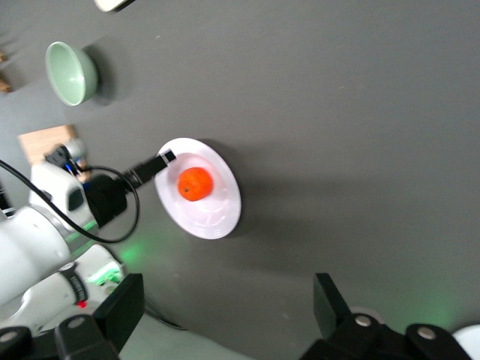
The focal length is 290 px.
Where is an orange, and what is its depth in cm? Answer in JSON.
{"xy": [196, 181], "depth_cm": 54.6}
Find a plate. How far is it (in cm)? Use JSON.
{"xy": [208, 217], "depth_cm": 60.5}
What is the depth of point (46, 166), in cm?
36.4
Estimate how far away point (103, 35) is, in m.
0.606
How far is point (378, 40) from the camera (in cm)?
35.5
